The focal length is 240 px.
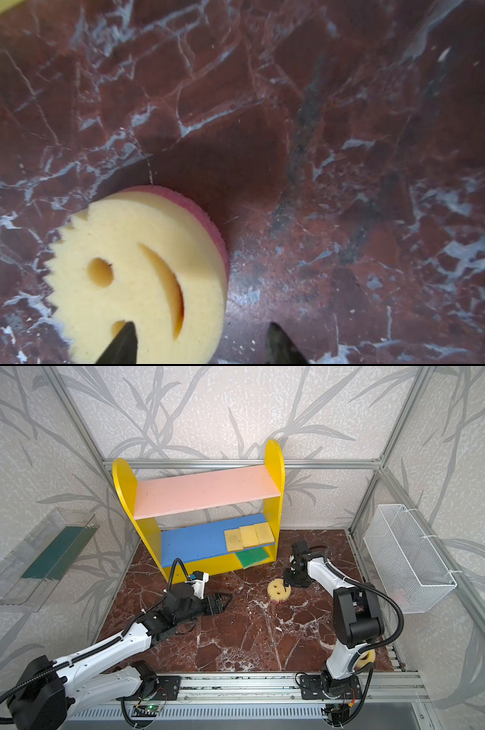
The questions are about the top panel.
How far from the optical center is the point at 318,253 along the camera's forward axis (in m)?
0.15

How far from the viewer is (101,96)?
5.37 inches

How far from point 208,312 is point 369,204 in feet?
0.33

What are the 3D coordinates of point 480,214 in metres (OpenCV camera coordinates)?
(0.115, 0.015, 0.143)

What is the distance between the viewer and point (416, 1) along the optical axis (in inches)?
5.13

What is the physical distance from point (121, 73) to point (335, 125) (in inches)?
4.80

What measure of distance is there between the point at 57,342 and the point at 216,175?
0.18 m

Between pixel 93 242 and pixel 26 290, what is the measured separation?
114mm

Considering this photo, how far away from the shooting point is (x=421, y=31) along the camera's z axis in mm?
132

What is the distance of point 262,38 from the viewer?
5.20 inches

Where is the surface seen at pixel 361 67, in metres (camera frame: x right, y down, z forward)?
(0.056, -0.052, 0.134)

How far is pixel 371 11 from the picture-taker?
0.429 feet

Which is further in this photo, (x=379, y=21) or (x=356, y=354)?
(x=356, y=354)

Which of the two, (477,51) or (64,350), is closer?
(477,51)

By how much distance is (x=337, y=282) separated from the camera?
150 millimetres

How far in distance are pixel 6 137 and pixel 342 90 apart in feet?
0.69

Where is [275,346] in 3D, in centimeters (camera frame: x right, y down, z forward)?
(1.0, 5.2, 8.2)

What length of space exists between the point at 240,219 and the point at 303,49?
90 mm

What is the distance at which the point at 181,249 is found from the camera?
0.364 ft

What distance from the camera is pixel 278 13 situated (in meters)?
0.13
